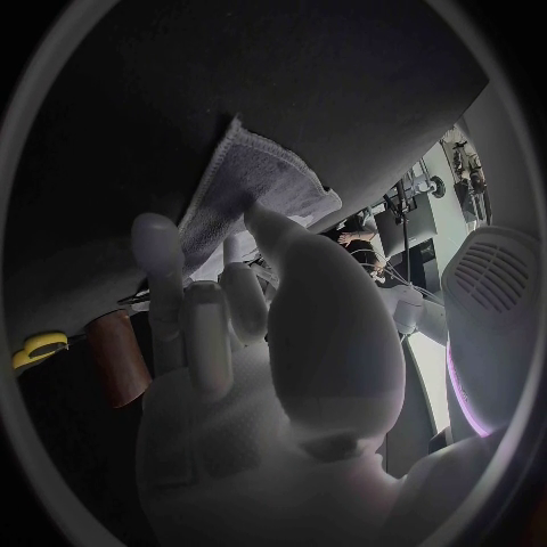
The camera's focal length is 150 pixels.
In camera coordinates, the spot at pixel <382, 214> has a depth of 40.8 inches.
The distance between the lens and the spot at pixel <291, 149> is 3.1 inches.
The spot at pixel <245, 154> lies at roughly 2.6 inches from the camera.
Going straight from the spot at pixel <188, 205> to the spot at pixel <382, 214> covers 55.9 inches.
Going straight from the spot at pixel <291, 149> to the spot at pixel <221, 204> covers 2.1 inches.
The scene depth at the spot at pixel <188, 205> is 3.1 inches.
